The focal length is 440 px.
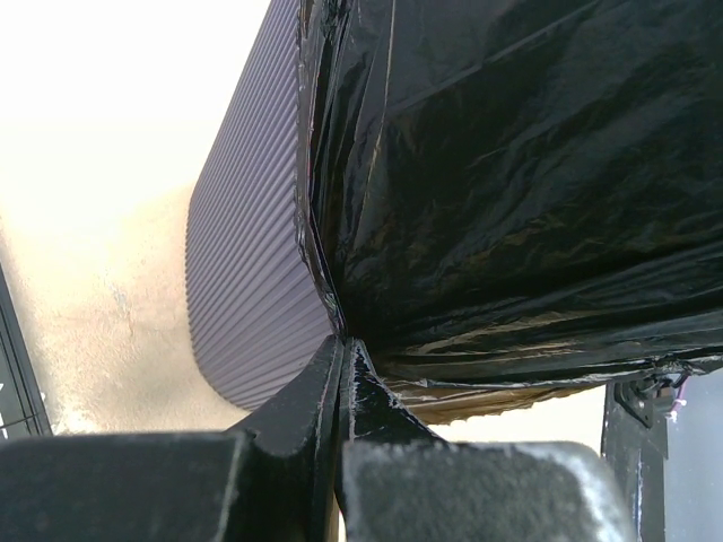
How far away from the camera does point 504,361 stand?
128mm

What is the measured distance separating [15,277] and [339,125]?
0.23m

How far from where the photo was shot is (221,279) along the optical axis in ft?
0.74

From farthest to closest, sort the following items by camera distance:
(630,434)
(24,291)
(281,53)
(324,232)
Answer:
(630,434), (24,291), (281,53), (324,232)

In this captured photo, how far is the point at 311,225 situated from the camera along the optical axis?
0.396ft

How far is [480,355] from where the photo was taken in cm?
12.7

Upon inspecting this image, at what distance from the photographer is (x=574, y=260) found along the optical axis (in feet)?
0.33

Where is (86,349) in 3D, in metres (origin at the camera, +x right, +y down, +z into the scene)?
(-0.159, 0.042, 0.246)

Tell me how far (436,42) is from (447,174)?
0.03 meters

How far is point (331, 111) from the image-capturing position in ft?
0.35

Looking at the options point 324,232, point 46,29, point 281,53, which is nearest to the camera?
point 324,232

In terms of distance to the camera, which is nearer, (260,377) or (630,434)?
(260,377)

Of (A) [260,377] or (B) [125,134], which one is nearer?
(A) [260,377]

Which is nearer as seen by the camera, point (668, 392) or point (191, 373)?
point (191, 373)

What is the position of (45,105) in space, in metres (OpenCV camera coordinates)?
(-0.212, -0.111, 0.286)

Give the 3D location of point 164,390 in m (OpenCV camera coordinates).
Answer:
(-0.122, 0.069, 0.261)

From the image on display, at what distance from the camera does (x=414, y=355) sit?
0.430 ft

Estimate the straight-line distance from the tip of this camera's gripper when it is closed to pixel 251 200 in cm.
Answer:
8.2

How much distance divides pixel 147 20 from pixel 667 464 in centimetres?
76.1

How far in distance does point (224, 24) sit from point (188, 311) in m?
0.29

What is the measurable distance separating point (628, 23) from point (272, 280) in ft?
0.46

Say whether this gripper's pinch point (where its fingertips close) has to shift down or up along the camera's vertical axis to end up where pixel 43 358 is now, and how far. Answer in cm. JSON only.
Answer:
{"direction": "down", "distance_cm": 2.0}

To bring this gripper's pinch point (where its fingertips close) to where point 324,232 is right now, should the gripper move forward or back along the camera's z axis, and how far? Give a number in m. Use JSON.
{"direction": "back", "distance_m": 0.029}

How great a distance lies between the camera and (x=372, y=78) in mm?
101

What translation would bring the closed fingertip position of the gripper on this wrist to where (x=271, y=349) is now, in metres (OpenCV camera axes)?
(-0.034, 0.008, 0.041)

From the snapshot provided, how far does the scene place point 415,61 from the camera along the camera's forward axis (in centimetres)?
9.5

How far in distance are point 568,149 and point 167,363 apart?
0.26 m
